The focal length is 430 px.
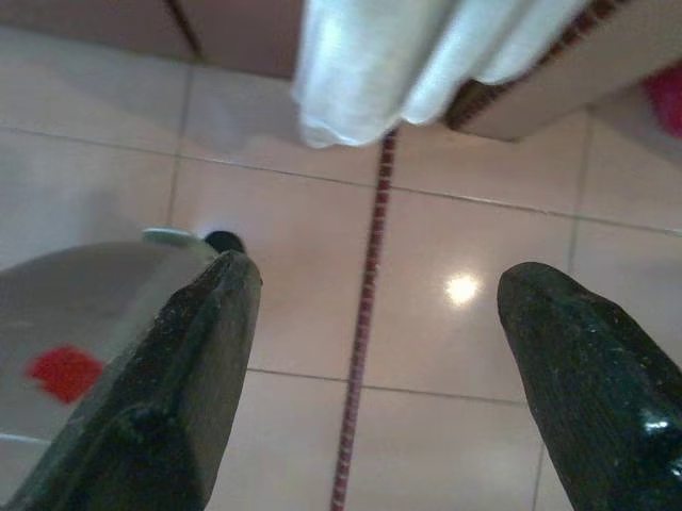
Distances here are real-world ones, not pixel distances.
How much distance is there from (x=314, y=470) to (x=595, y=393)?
67.6cm

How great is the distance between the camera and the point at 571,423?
0.070 metres

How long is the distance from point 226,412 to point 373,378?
0.604 meters

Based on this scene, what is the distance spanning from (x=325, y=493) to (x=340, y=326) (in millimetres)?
262

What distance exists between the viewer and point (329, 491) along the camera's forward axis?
659 millimetres

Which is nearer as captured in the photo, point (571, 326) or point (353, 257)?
point (571, 326)

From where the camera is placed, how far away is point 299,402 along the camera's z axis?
2.143 ft

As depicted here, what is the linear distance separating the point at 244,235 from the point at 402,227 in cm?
23.8

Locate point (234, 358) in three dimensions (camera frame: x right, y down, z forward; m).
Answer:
(-0.021, 0.020, 0.081)

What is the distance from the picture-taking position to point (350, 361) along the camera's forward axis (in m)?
0.651

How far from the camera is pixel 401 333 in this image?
654 mm

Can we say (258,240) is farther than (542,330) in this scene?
Yes

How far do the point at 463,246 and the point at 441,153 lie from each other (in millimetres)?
146

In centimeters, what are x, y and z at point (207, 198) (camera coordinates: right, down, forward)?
(-20.1, -8.2, 63.2)

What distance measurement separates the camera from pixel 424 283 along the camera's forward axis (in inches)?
25.73

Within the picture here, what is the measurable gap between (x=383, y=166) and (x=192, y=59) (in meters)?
0.304

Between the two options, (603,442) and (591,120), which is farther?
(591,120)

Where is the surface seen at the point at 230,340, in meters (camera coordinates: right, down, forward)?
(-0.021, 0.016, 0.078)

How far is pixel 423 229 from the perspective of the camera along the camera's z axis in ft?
2.143

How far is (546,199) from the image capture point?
2.179 ft

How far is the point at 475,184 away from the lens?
0.654 meters
